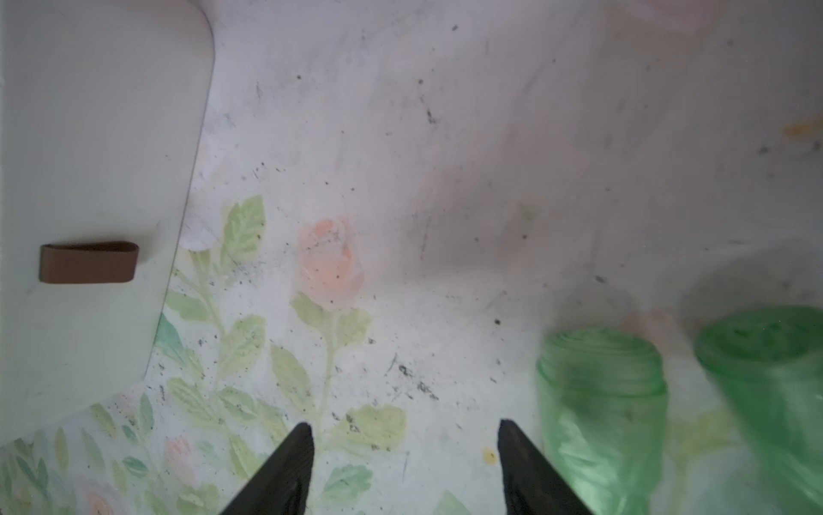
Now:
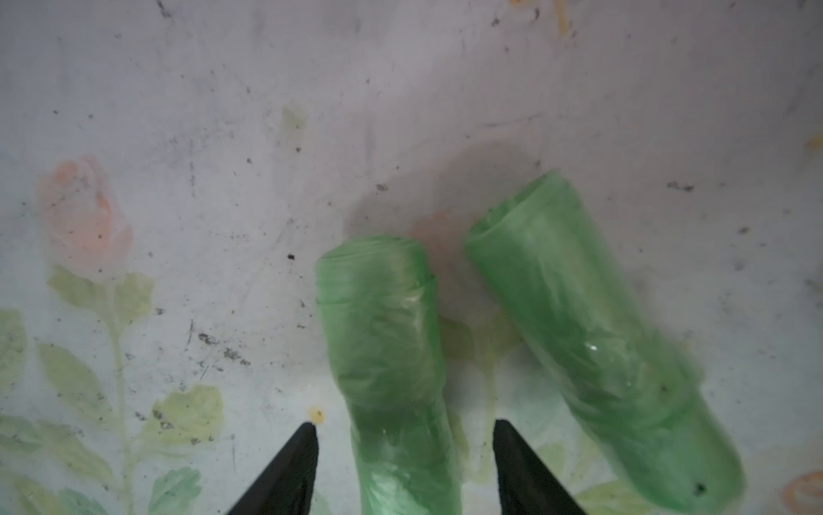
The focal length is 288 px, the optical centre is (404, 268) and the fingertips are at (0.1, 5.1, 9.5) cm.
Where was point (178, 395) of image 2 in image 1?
[370, 408]
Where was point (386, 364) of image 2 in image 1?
[614, 452]
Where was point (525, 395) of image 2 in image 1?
[719, 497]
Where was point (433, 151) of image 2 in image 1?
[664, 256]
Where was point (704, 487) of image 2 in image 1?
out of view
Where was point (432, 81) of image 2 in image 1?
[677, 196]
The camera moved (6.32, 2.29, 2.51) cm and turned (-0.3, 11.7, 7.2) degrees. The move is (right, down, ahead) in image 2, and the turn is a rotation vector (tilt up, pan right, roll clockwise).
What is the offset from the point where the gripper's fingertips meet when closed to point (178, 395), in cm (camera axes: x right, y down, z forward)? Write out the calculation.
In image 1: (370, 408)
Lens distortion: small
With the camera's turn undone = (370, 408) rotated by (0.3, -11.7, -7.2) degrees = (327, 419)
Disparity in x = 327 − 178 = 149 px
Pixels from centre = 327 − 404 = -77 px
Depth = (focal length × move right − pixels from centre × move ahead) / disparity = (288 × 6.32 − (-77) × 2.51) / 149 = (1820.16 − (-193.27)) / 149 = 2013.43 / 149 = 13.5 cm
Right of the camera ≈ -10.6 cm
Down from the camera ≈ 5.5 cm
From the fingertips = (right, down, depth) − fingertips = (-10.6, 5.5, 13.5) − (0.1, 5.1, 9.5) = (-10.7, 0.4, 4.0) cm
If I closed now, would that point be between the fingertips? no
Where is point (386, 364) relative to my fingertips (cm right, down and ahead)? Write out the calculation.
In image 1: (614, 452)
Lens distortion: small
With the camera's turn undone = (614, 452) rotated by (0.3, -11.7, -7.2) degrees = (552, 407)
Disparity in x = 552 − 386 = 166 px
Pixels from centre = 552 − 404 = 148 px
Depth = (focal length × move right − pixels from centre × move ahead) / disparity = (288 × 6.32 − 148 × 2.51) / 166 = (1820.16 − 371.48) / 166 = 1448.68 / 166 = 8.7 cm
Right of the camera ≈ -0.5 cm
Down from the camera ≈ 2.7 cm
From the fingertips = (right, down, depth) − fingertips = (-0.5, 2.7, 8.7) − (0.1, 5.1, 9.5) = (-0.6, -2.4, -0.8) cm
If I closed now, would that point be between the fingertips? no
